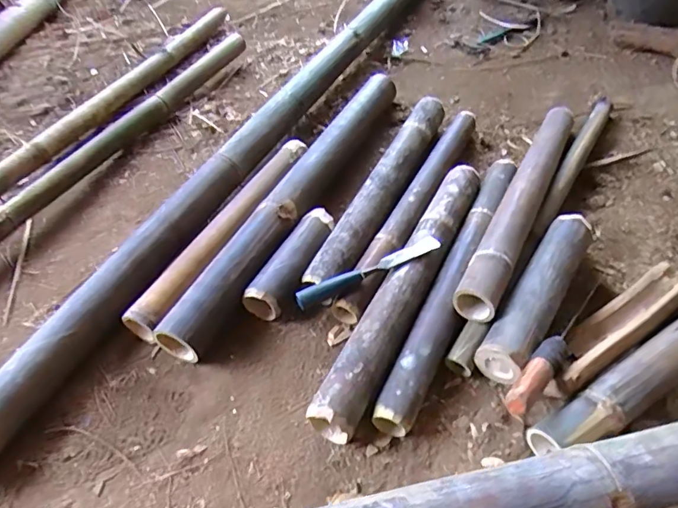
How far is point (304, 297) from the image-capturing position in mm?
666

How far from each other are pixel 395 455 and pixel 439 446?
0.057m

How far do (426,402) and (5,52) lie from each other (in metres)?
1.243

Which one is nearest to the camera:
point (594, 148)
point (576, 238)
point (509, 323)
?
point (509, 323)

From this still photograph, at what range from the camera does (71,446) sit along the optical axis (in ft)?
1.930

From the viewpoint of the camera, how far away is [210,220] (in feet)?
2.594

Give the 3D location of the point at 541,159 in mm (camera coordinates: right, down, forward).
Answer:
(360, -168, 830)

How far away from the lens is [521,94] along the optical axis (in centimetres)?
109.8

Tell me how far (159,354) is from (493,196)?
1.962ft

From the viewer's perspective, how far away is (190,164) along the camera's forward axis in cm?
94.8

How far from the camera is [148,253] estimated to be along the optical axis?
0.717m

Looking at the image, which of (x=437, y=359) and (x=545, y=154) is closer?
(x=437, y=359)

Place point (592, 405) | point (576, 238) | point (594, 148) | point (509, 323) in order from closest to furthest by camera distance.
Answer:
point (592, 405), point (509, 323), point (576, 238), point (594, 148)

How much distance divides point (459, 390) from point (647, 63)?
1032 mm

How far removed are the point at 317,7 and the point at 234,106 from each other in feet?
1.805

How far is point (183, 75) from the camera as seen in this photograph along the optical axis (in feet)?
3.621

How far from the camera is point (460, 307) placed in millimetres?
651

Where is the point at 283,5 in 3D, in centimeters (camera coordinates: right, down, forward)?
(-17.1, -76.9, 144.4)

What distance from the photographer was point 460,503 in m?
0.429

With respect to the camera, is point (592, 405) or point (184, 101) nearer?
point (592, 405)

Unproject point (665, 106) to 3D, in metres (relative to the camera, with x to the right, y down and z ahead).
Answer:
(0.720, -0.325, 1.029)

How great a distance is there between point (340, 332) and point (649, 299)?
0.451 meters

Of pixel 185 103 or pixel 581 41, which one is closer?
pixel 185 103
